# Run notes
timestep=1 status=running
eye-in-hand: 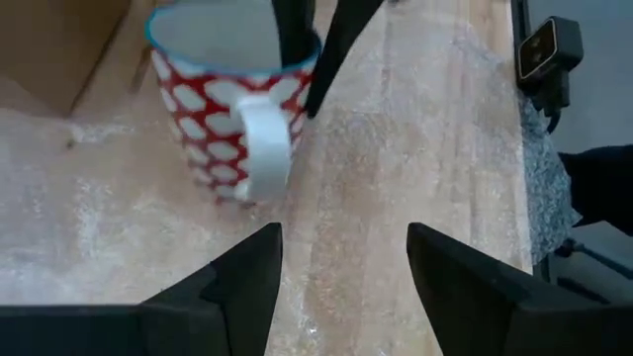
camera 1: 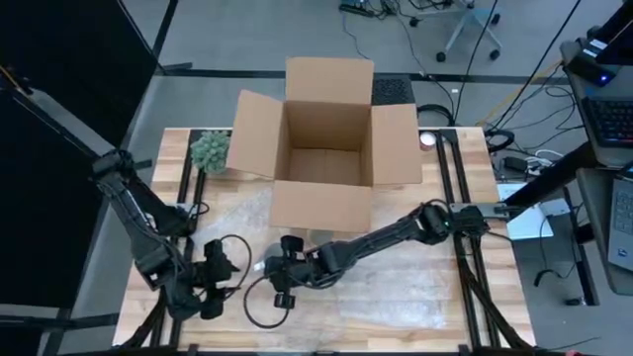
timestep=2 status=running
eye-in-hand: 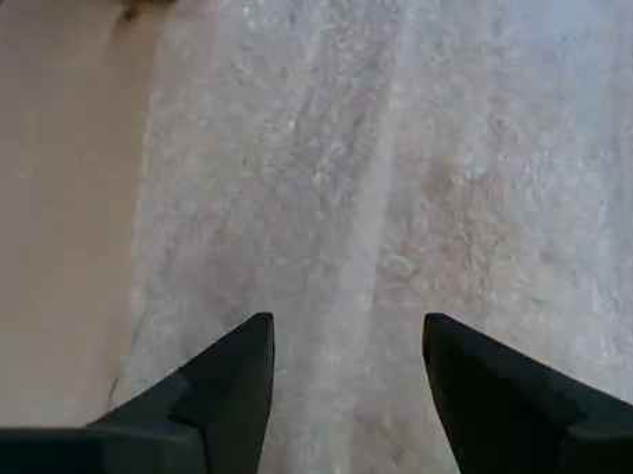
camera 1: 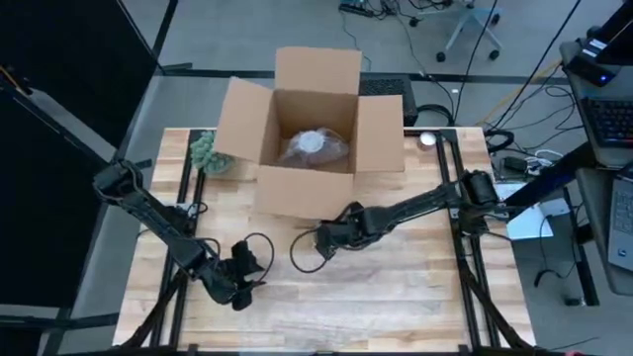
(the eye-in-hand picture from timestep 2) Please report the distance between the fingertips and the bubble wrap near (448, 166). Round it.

Something like 11 cm.

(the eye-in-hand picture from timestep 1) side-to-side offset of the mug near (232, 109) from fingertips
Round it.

That's 5 cm to the left.

